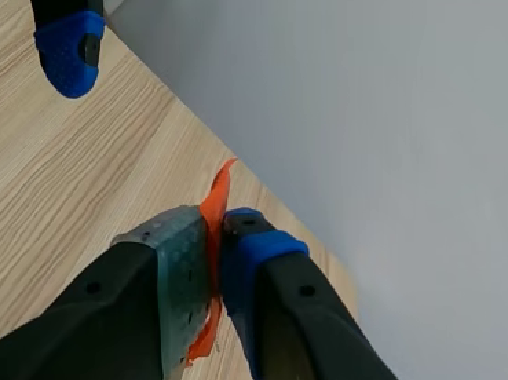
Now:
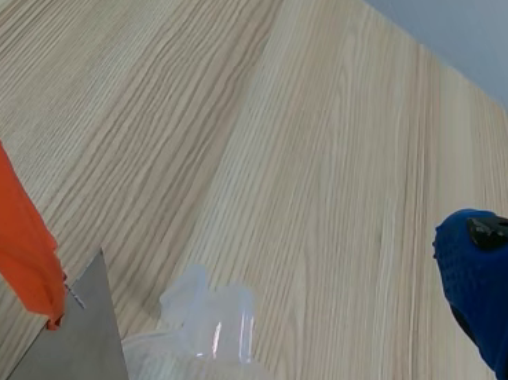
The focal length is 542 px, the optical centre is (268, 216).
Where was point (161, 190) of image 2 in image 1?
[11, 297]
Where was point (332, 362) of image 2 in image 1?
out of view
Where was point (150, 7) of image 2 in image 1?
[34, 132]
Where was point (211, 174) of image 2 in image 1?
[57, 286]
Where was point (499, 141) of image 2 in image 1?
hidden
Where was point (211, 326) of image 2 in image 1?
out of view
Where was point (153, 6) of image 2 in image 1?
[37, 131]
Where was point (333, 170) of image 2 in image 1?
hidden
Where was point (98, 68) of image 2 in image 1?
out of view
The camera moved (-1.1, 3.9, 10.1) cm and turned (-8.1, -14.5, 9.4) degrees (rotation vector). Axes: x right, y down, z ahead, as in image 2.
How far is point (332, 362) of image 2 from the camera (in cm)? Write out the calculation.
Same point in image 1: out of view, so can't triangulate
Depth by eye ≈ 33.3 cm
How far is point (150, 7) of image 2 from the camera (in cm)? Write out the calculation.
Same point in image 1: (34, 132)
Lens distortion: small
With the camera's turn undone = (34, 132) rotated by (8.1, 14.5, -9.4) degrees = (163, 88)
Parallax in y = 88 − 7 = 81 px
Pixels from centre = 88 − 216 = -128 px
Depth = (focal length × move down − pixels from centre × move ahead) / parallax = (542 × 3.9 − (-128) × 10.1) / 81 = (2113.8 − (-1292.8)) / 81 = 3406.6 / 81 = 42.1 cm
